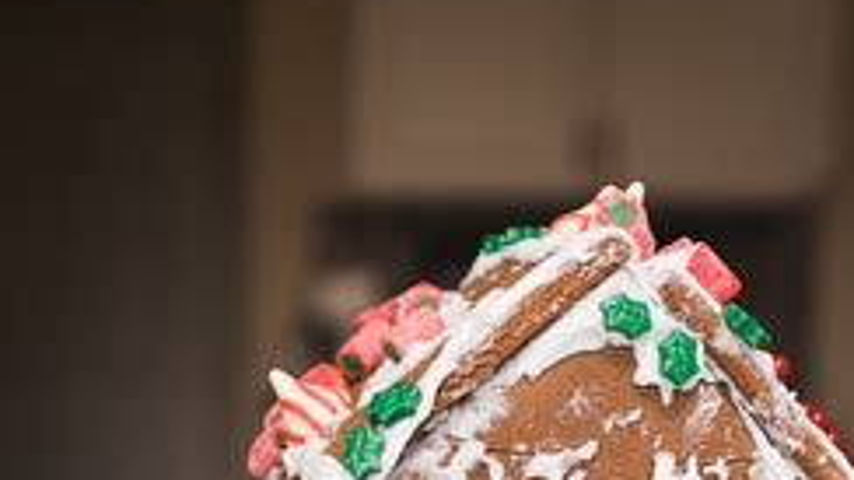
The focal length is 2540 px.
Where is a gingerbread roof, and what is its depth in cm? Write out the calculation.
Location: (526, 334)
Endpoints: (281, 404), (820, 418)
Size in the image = sqrt((820 - 281)**2 + (418 - 404)**2) = 539 px
Real size ~ 14.4 cm
Distance from the camera = focal length * real size / size in the image = 2540 * 14.4 / 539 = 67.9 cm
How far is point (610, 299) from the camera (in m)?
0.67
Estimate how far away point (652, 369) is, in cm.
68.0
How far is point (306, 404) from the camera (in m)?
0.70
